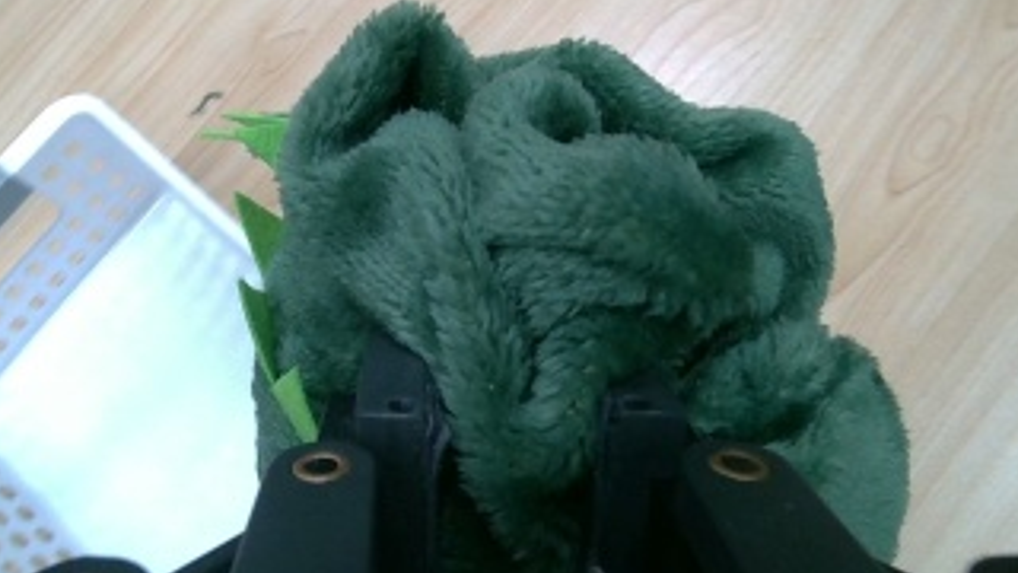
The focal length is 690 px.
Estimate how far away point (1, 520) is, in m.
0.297
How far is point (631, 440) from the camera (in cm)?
7.7
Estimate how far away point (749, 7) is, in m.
0.329
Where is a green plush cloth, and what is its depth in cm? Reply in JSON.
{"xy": [558, 224], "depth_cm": 7.7}
